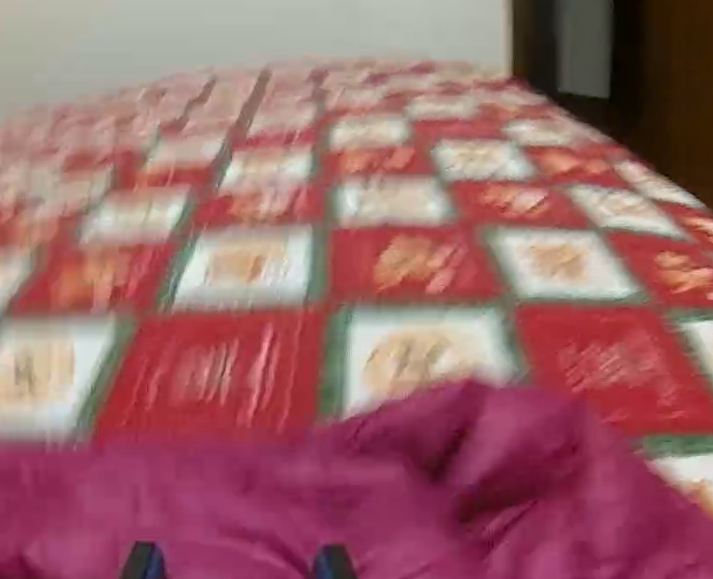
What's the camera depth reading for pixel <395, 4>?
176cm
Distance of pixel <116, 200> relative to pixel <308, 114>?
29cm
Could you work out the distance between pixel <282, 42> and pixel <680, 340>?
179cm
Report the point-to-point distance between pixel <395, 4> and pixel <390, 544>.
197cm
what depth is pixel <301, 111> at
65cm
